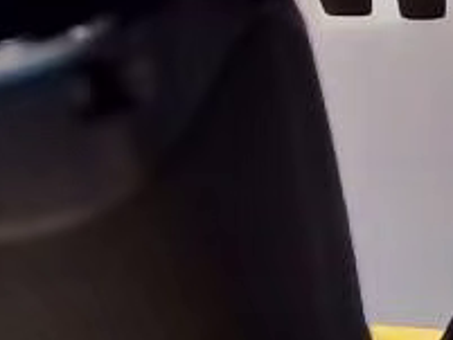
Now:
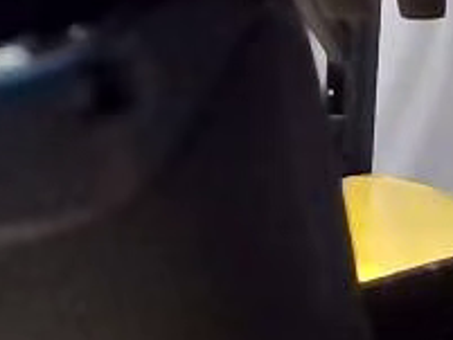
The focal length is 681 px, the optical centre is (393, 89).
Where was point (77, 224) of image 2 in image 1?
on the gripper
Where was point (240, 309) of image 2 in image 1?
on the gripper
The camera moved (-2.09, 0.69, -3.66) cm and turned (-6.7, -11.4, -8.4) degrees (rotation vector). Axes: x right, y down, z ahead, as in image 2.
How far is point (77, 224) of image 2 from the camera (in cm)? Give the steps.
Match in image 1: it moves with the camera, so can't triangulate
Depth by eye: about 5.4 cm
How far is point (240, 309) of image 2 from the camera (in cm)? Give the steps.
Match in image 1: it moves with the camera, so can't triangulate
Depth by eye: about 6.3 cm
